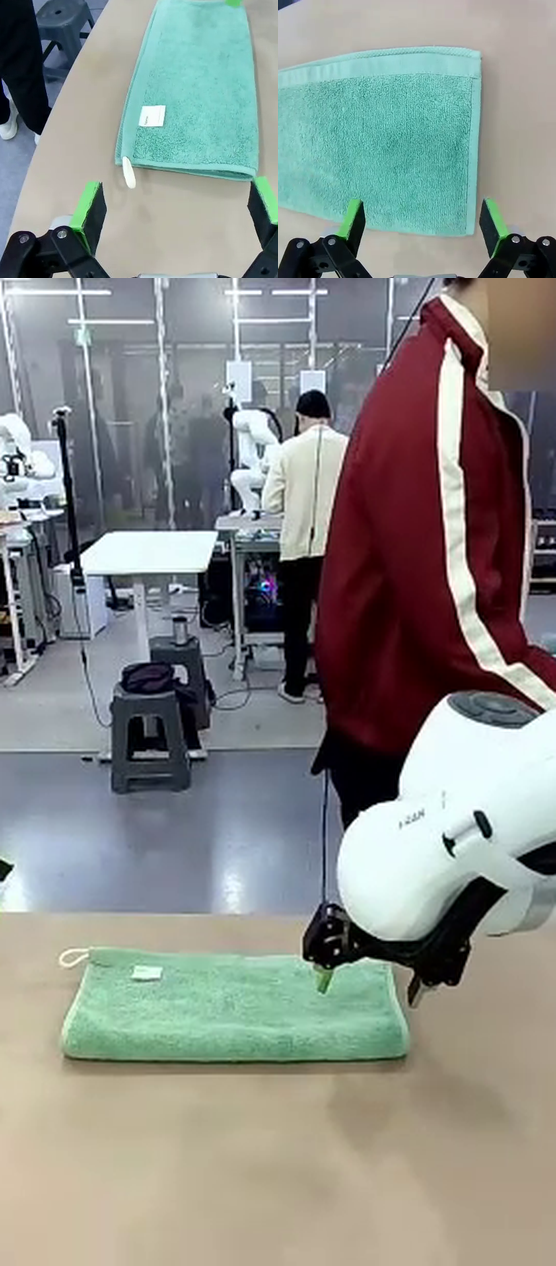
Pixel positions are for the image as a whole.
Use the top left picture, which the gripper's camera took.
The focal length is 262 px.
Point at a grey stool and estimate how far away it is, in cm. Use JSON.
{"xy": [63, 12], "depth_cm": 118.4}
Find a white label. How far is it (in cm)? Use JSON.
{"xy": [152, 116], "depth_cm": 32.9}
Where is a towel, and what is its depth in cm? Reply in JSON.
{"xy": [196, 81], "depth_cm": 36.7}
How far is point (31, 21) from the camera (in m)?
0.68
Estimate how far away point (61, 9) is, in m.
1.20
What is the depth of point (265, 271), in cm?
7.3
